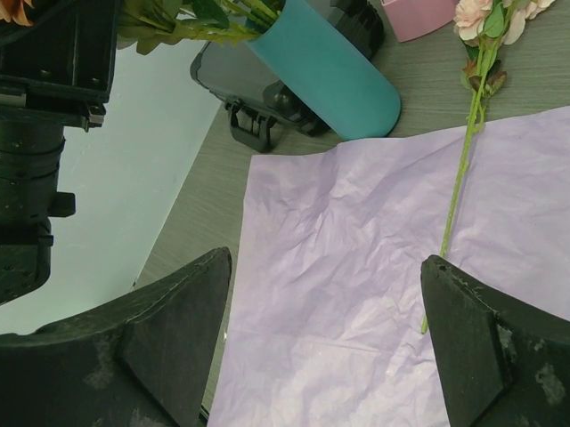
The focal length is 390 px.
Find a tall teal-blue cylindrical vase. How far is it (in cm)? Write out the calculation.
Position in the image: (320, 66)
Endpoints: (303, 101), (355, 48)
Size in pixels = √((355 − 303)² + (101 − 48)²) = 74 px
Real size ≈ 8.8 cm
Depth = focal length × real size / size in pixels = 390 × 8.8 / 74 = 46.4 cm
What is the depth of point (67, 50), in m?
0.262
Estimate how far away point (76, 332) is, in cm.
6.8
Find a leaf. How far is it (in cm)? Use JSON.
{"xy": [495, 22], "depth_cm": 44.0}
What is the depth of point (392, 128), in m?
0.526
